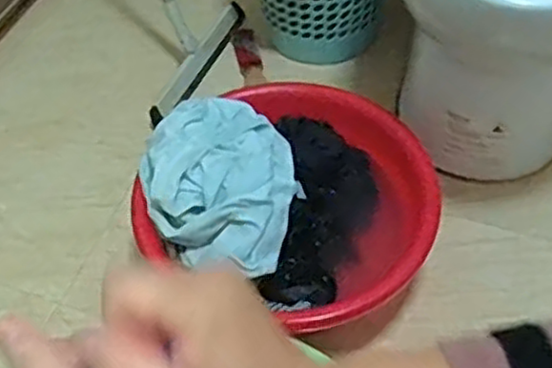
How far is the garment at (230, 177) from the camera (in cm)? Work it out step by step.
Opposite edges: (220, 97), (220, 264)
Physical size: about 20.2 cm
Size in pixels = 264 - 97 = 167 px
Focal length: about 710 px
Depth = focal length * physical size / size in pixels = 710 * 20.2 / 167 = 85.9 cm
